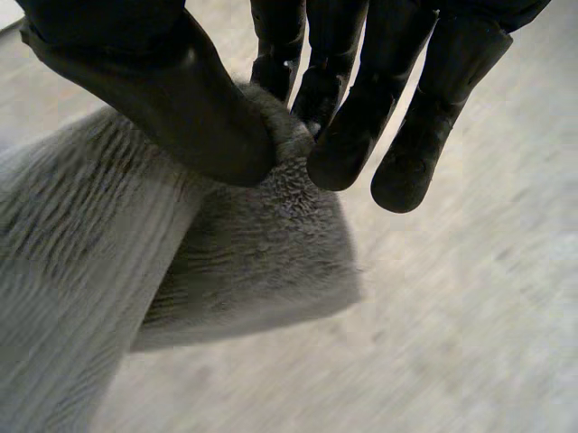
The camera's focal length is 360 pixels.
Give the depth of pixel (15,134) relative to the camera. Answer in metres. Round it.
The range from the camera to pixel (15,134) is 0.64 m.
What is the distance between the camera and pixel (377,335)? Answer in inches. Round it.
The range from the camera to pixel (377,335) is 21 in.
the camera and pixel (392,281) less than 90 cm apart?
yes
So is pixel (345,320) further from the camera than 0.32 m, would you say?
yes
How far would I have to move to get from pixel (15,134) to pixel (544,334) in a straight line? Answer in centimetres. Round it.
A straight line from pixel (15,134) to pixel (544,334) would be 95 cm long.
